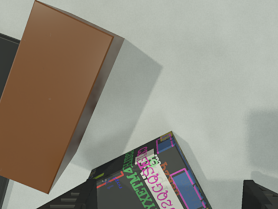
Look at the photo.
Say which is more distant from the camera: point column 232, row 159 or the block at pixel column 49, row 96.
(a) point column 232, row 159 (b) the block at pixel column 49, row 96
(a) point column 232, row 159
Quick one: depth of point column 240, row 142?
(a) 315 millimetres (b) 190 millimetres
(b) 190 millimetres
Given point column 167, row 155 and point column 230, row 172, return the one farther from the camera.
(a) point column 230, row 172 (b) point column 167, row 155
(a) point column 230, row 172
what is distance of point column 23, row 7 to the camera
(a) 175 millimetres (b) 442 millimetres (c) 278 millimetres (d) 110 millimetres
(a) 175 millimetres
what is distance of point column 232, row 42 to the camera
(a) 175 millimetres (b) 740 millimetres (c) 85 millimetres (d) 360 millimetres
(a) 175 millimetres
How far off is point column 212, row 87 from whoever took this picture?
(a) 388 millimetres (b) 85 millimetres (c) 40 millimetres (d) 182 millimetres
(d) 182 millimetres
